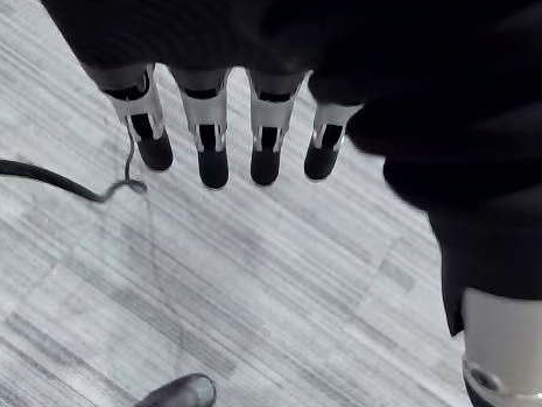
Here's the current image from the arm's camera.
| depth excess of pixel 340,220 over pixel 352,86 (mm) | 579 |
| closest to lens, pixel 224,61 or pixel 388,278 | pixel 224,61 |
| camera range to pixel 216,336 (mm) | 543 |
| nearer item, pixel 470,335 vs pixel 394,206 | pixel 470,335 |
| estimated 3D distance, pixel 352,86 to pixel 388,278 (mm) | 601 |
